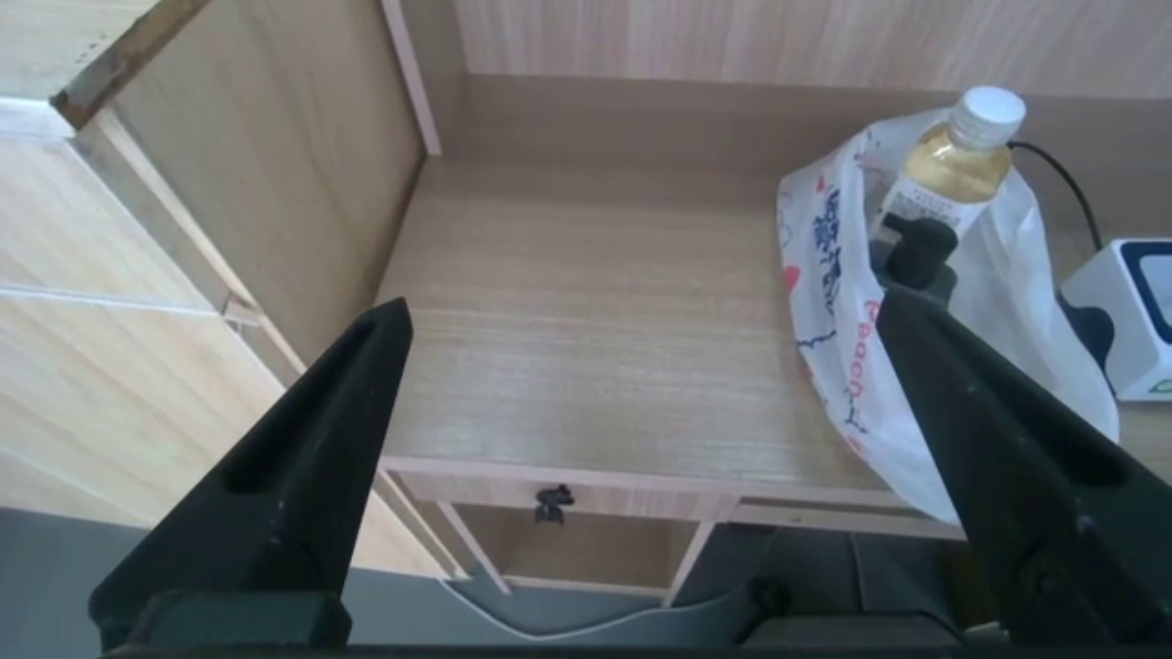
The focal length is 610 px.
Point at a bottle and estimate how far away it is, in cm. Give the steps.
Position in the image: (958, 163)
Edge pixels: (914, 146), (995, 193)
Span in the image = sqrt((995 - 914)^2 + (193 - 146)^2) = 94 px
Physical span ≈ 5.9 cm
Distance from the camera = focal length * physical span / span in the image = 610 * 5.9 / 94 = 38.3 cm
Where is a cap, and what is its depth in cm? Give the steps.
Position in the image: (986, 118)
Edge pixels: (987, 86), (987, 147)
Span in the image = 147 - 86 = 61 px
Physical span ≈ 3.7 cm
Distance from the camera = focal length * physical span / span in the image = 610 * 3.7 / 61 = 37.0 cm
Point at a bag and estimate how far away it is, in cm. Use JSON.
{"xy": [1002, 304], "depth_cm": 46.2}
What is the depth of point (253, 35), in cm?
35.7
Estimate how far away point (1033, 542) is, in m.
0.084
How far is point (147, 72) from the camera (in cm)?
29.1
